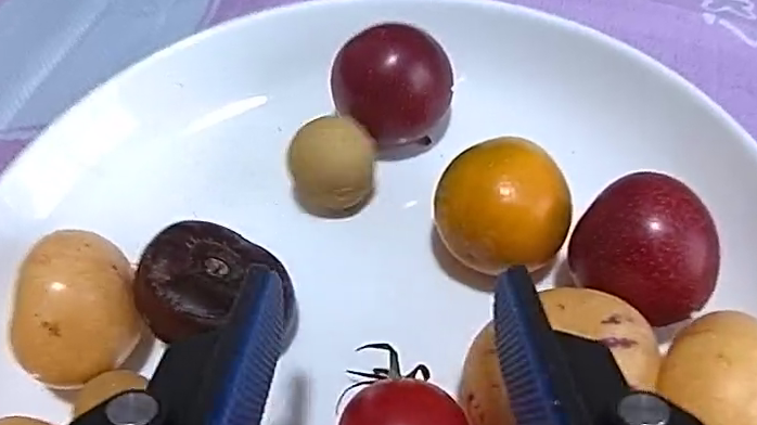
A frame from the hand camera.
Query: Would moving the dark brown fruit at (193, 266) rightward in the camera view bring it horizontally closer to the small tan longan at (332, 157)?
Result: yes
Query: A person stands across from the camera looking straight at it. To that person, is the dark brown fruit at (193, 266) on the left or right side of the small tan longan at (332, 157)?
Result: right
